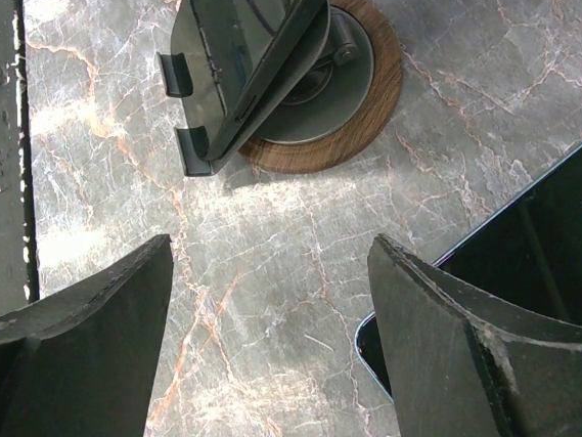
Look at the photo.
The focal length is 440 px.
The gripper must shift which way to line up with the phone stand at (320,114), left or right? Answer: The answer is right.
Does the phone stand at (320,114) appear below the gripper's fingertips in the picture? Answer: No.
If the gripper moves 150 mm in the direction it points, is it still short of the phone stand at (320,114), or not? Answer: No
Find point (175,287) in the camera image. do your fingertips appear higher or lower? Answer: In the camera image, the fingertips appear higher than point (175,287).
